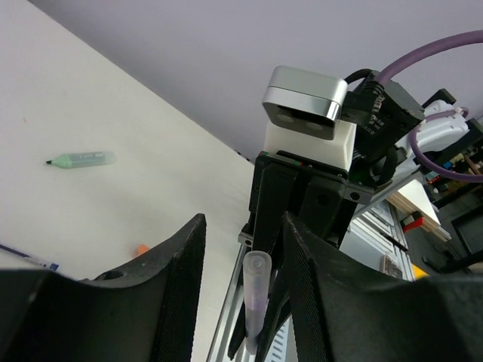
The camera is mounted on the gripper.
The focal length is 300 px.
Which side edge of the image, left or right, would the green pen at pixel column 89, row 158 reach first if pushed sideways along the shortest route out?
Left.

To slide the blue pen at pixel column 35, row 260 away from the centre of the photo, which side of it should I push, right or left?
Right.

